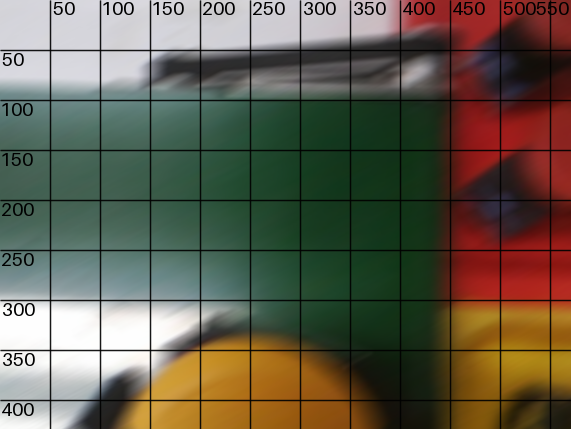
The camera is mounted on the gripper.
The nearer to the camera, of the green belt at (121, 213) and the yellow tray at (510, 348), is the green belt.
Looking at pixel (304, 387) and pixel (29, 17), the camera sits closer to pixel (304, 387).
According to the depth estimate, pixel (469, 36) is 32cm from the camera.
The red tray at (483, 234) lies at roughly 30cm from the camera.
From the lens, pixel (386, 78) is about 25cm away.
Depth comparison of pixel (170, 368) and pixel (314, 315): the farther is pixel (314, 315).
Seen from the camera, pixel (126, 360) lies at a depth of 22cm.
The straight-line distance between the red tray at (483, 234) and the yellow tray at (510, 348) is 5cm.
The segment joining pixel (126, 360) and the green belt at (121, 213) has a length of 5cm.
